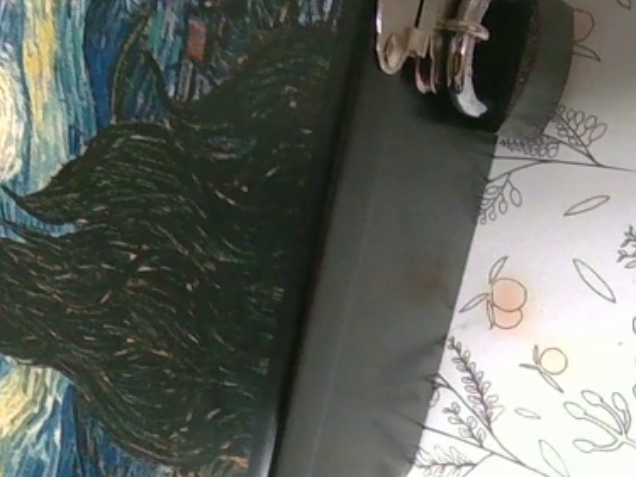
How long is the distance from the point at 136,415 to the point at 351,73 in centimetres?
7.5

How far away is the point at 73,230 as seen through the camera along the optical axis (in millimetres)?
133

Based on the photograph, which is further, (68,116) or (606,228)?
(606,228)

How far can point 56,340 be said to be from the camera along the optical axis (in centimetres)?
13.6

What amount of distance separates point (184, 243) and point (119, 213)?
0.017 m

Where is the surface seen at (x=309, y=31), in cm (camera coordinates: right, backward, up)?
(-0.1, -10.4, 3.2)

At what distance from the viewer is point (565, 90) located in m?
0.167

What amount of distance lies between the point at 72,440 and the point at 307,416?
55 mm

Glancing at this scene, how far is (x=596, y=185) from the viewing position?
0.536ft

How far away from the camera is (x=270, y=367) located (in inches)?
4.30

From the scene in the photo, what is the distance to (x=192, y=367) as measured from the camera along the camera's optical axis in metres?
0.118

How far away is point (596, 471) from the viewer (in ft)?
0.535

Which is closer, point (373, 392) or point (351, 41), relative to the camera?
point (351, 41)

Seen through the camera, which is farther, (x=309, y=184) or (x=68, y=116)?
(x=68, y=116)

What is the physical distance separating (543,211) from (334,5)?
92mm

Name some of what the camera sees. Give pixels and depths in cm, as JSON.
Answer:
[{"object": "padlock", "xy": [494, 44], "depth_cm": 13.2}, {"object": "blue-and-yellow swirly lid", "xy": [27, 177], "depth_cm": 13.9}]

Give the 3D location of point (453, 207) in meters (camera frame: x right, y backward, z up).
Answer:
(0.032, -0.158, 0.007)

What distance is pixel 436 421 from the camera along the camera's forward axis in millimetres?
185
